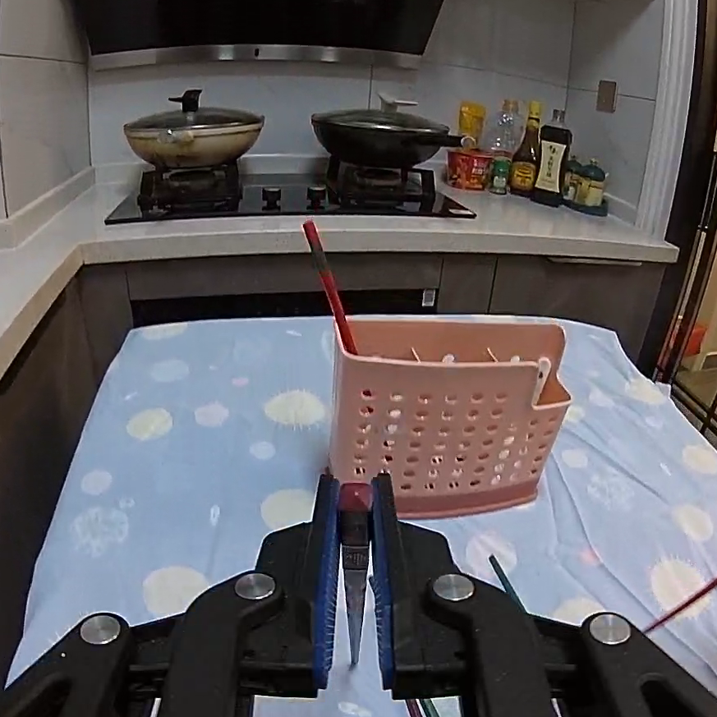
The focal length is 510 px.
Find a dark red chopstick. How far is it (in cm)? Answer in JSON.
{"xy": [310, 229], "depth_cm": 34.7}
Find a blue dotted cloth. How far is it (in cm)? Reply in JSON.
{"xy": [199, 455], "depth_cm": 43.4}
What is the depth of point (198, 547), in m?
0.34
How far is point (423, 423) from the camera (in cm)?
34.7
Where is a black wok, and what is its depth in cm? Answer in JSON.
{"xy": [360, 136], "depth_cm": 101.2}
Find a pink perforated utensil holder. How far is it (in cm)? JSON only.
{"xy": [437, 403], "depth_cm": 33.9}
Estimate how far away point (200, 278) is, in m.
0.87
